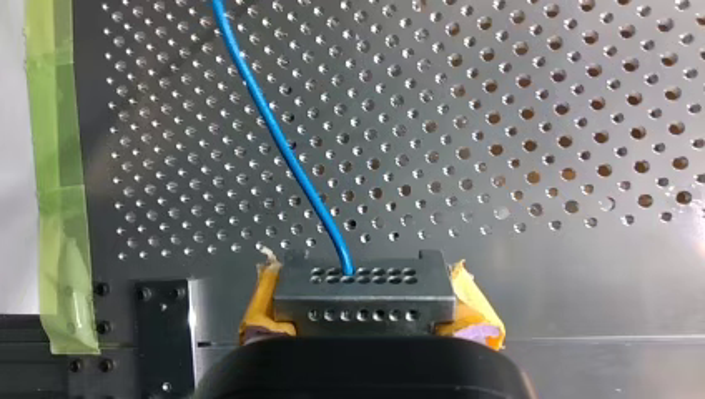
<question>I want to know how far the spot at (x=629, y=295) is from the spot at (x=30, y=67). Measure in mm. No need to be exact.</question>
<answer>487 mm</answer>
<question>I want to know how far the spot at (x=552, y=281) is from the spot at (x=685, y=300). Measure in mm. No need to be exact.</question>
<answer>71 mm</answer>
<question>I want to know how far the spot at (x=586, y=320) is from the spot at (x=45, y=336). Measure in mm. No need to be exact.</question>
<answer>425 mm</answer>
